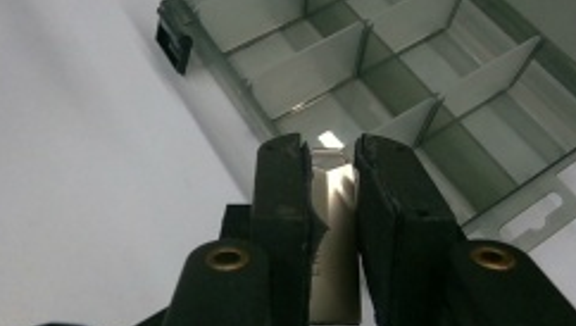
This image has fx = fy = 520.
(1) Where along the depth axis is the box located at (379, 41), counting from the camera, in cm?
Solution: 23.1
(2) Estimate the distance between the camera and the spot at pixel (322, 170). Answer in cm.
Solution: 9.5
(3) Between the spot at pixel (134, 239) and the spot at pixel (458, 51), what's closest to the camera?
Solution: spot at pixel (134, 239)
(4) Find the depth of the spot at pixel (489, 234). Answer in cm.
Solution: 19.2
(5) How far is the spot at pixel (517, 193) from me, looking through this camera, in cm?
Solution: 20.0
